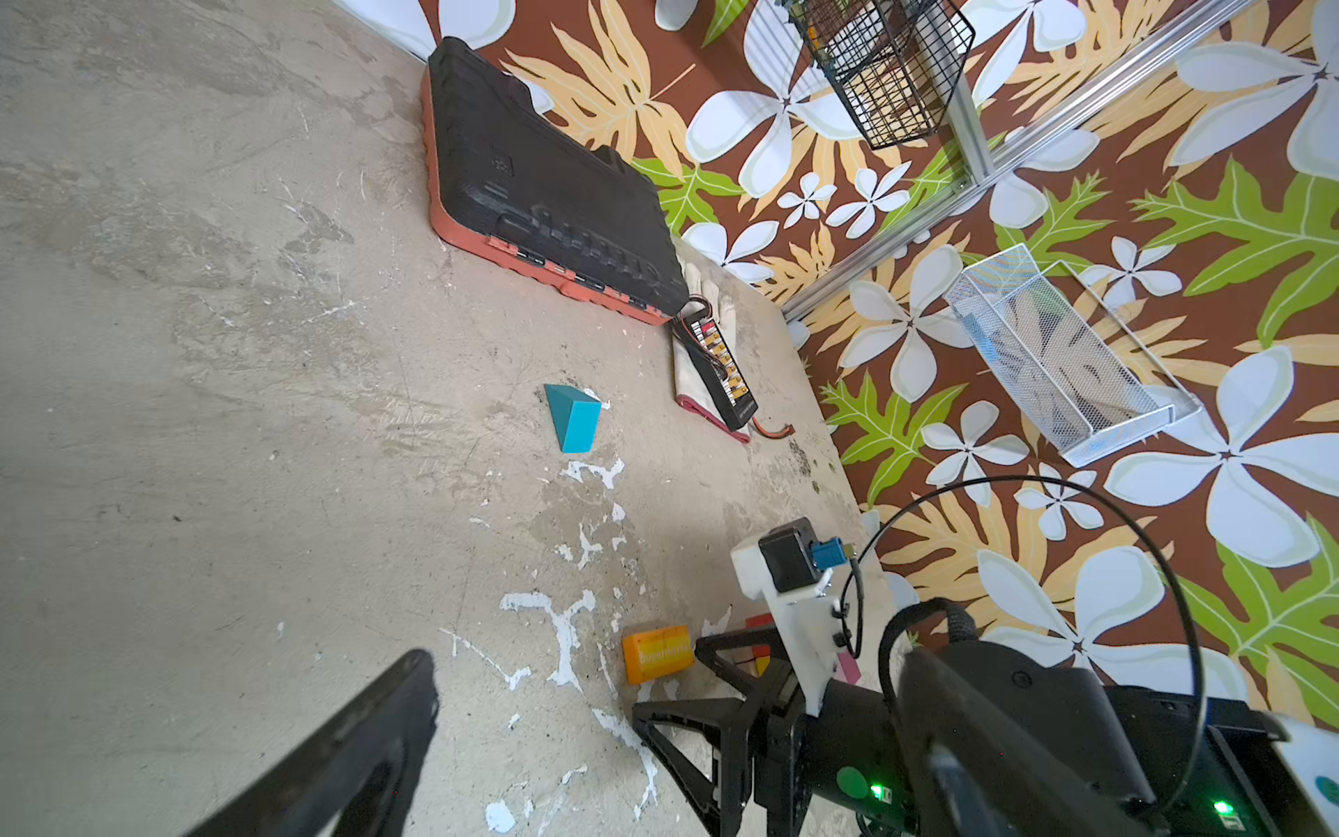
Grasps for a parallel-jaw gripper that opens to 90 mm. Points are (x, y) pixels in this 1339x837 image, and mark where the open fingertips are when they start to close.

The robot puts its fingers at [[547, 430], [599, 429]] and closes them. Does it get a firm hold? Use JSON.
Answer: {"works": true}

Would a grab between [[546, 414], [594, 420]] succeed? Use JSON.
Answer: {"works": true}

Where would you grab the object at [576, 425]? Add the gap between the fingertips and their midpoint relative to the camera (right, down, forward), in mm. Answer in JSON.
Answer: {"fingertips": [[535, 409], [603, 420]], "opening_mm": 67, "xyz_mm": [-78, 1, 382]}

